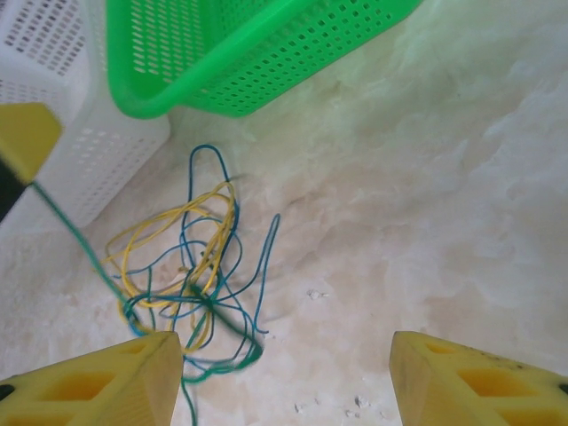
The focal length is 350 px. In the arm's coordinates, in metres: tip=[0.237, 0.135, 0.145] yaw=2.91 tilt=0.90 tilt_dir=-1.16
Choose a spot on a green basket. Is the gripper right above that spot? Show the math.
Green basket: pixel (222, 57)
Going straight down, the gripper lands at: (426, 319)
Error right in the image ~ -0.071 m
Error up in the image ~ 0.145 m
Image right, in the arm's axes = (cos(yaw), sin(yaw)) = (cos(2.91), sin(2.91)) = (-0.973, 0.230)
Image up, in the arm's axes = (-sin(yaw), cos(yaw)) = (-0.230, -0.973)
Move = error right * image right + error up * image up = -0.071 * (-0.973, 0.230) + 0.145 * (-0.230, -0.973) = (0.036, -0.157) m
Target = tip + move = (0.237, 0.135) + (0.036, -0.157) = (0.273, -0.022) m
Length of the move = sqrt(0.036**2 + (-0.157)**2) = 0.161 m
Lined up (within 0.02 m)? 0.161 >= 0.02, so no
